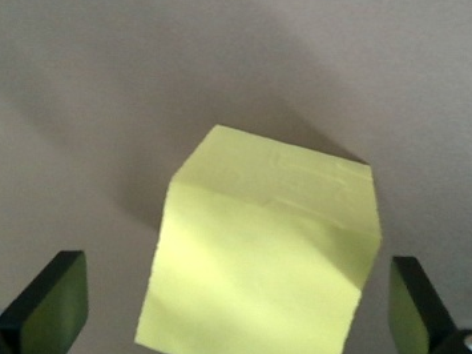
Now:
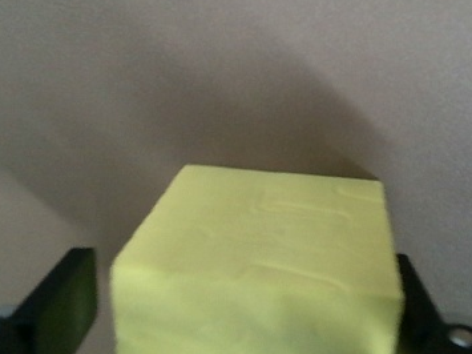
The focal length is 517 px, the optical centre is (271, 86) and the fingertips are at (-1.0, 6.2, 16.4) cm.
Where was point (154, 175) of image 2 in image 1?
[163, 162]
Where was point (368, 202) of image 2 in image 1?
[360, 178]
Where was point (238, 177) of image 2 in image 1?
[259, 141]
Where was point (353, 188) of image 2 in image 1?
[348, 166]
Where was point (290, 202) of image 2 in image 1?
[300, 166]
